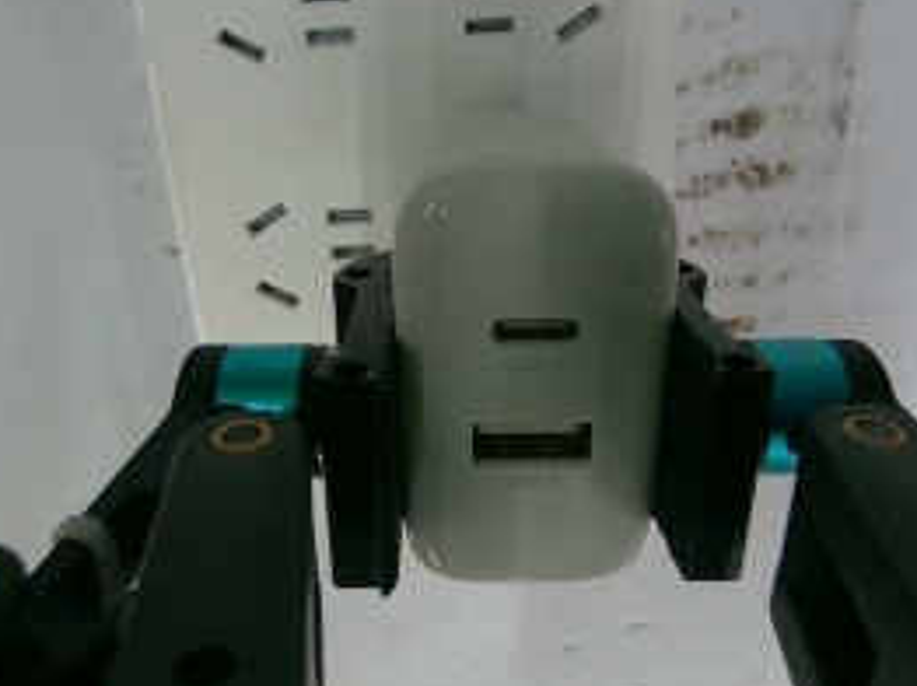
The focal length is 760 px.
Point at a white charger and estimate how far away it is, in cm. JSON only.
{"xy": [533, 257], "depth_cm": 8.9}
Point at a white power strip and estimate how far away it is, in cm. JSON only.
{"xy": [351, 15], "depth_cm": 11.7}
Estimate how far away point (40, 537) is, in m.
0.186
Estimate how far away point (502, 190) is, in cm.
8.7
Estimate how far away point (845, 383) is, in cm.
8.9
